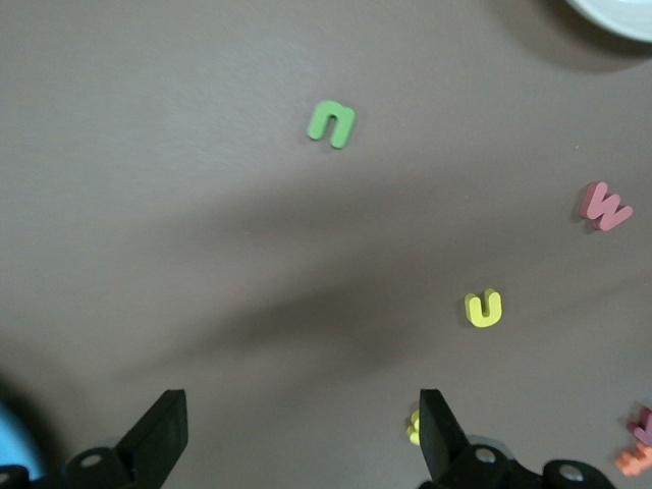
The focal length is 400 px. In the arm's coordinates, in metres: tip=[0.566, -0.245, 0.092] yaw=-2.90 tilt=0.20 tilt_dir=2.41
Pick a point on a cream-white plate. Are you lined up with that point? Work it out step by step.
Cream-white plate: pixel (626, 17)
Where the gripper would land: (296, 305)
Error right in the image ≈ 0.197 m
Error up in the image ≈ 0.171 m
Image right, in the arm's axes = (cos(yaw), sin(yaw)) = (cos(-2.90), sin(-2.90)) = (-0.971, -0.239)
Image up, in the arm's axes = (-sin(yaw), cos(yaw)) = (0.239, -0.971)
Move = error right * image right + error up * image up = 0.197 * (-0.971, -0.239) + 0.171 * (0.239, -0.971) = (-0.150, -0.213) m
New position = tip + move = (0.566, -0.245) + (-0.150, -0.213) = (0.416, -0.458) m
Distance to move = sqrt((-0.150)^2 + (-0.213)^2) = 0.261 m
Lined up (within 0.02 m)? 0.261 >= 0.02, so no
